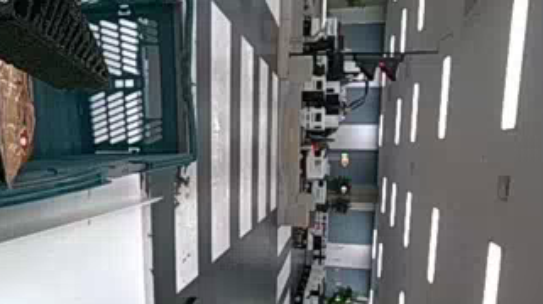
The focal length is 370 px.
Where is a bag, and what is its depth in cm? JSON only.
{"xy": [16, 119], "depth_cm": 21.2}
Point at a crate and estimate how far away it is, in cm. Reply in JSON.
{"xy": [82, 173], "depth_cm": 27.2}
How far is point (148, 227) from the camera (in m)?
2.175
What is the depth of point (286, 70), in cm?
635.8
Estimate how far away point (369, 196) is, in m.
12.001
